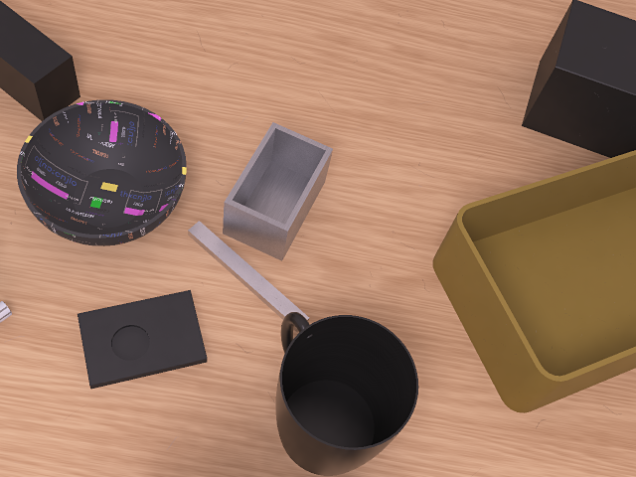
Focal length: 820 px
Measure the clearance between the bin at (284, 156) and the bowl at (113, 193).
approx. 38mm

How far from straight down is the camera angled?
approx. 30°

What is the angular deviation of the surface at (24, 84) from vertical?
approx. 0°

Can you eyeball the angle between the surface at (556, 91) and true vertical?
approx. 0°

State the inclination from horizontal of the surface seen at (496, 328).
approx. 90°

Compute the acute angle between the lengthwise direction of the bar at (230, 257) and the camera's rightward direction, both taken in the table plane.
approx. 42°

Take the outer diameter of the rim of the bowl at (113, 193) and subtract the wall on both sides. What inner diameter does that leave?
approx. 135mm

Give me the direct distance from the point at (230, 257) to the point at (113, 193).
approx. 126mm

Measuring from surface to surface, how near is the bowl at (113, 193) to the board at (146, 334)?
approx. 50mm

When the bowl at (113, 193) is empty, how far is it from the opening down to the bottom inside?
approx. 53mm

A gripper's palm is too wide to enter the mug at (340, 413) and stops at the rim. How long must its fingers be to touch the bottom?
approx. 116mm

